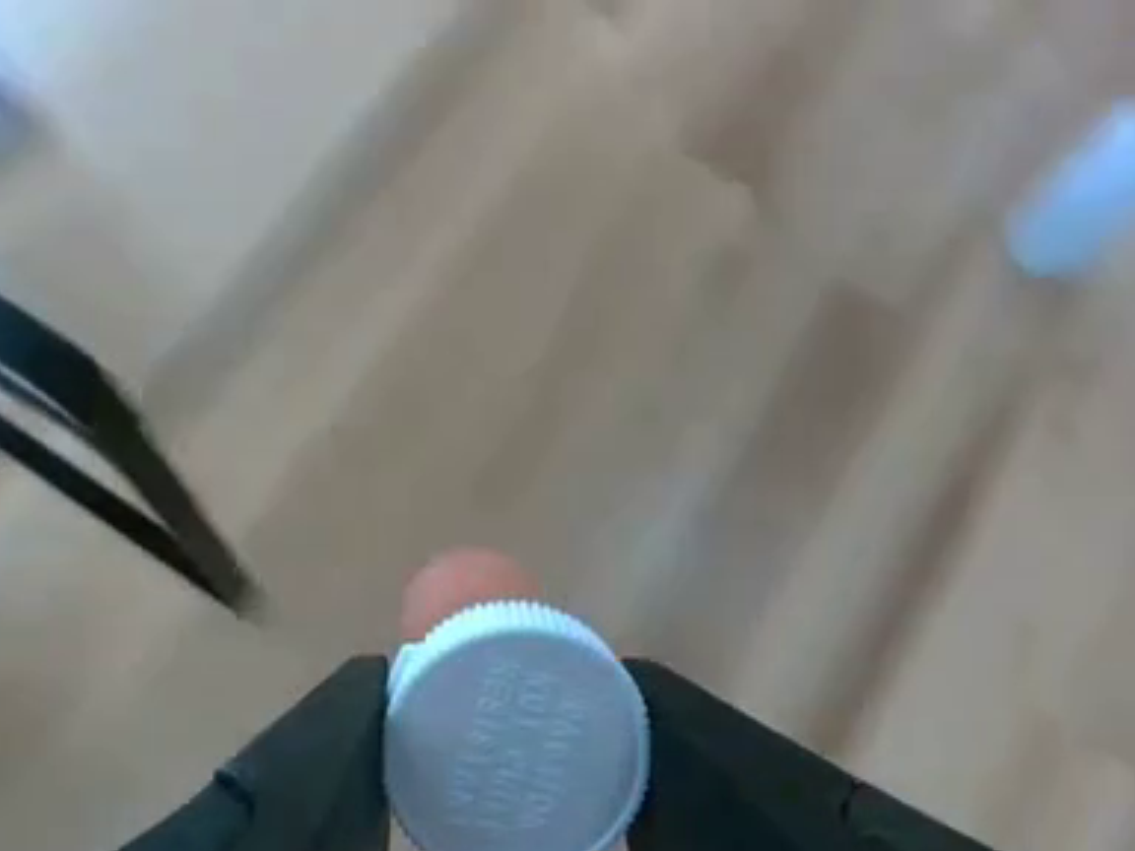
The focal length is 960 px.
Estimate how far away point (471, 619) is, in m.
0.093
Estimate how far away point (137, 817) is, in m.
0.326
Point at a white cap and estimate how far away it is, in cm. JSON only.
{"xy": [515, 698], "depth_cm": 9.0}
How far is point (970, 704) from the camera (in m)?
0.333
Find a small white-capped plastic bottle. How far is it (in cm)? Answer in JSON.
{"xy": [1106, 190], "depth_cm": 33.8}
